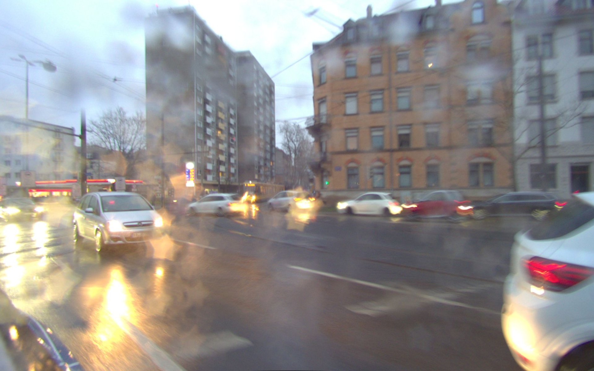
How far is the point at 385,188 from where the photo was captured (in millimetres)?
28288

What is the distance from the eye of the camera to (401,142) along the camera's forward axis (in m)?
32.7

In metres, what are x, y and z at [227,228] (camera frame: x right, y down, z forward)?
(-2.87, 1.90, 13.74)

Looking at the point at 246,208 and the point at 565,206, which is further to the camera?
the point at 246,208

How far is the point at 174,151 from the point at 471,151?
61.7 m

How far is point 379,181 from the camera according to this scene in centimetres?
2873

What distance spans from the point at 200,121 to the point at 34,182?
45.1 metres

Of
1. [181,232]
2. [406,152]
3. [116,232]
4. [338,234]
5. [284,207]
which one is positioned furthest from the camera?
[406,152]

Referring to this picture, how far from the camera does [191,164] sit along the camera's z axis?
2256 inches

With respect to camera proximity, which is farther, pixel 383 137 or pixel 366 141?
pixel 383 137

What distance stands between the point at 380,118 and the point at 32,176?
111ft

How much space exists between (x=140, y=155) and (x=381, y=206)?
138 feet

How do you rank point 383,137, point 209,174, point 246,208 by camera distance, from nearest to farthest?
point 246,208 < point 383,137 < point 209,174

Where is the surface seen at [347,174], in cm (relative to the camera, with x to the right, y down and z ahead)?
(524, -91, 2937)

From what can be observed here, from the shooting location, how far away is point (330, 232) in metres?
11.3

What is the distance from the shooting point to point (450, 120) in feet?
87.9

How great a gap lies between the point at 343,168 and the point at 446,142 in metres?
9.13

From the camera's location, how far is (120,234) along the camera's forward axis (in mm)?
8695

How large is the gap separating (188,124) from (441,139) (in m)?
57.5

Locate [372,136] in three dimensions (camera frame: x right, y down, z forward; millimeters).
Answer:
(7498, -4322, 28777)

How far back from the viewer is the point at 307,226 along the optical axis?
45.5ft

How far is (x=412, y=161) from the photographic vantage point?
2772 centimetres

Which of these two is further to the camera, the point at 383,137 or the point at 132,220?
the point at 383,137
